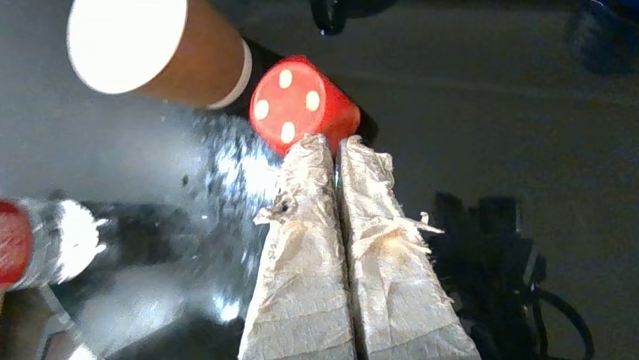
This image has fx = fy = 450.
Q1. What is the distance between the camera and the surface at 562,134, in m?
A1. 0.257m.

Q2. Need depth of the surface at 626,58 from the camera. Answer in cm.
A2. 24.8cm.

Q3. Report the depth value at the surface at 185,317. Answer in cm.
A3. 32.6cm.

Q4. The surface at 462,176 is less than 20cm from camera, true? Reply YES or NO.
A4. NO.

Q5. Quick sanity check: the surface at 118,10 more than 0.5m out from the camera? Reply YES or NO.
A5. NO.

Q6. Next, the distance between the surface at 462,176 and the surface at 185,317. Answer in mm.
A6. 218mm.

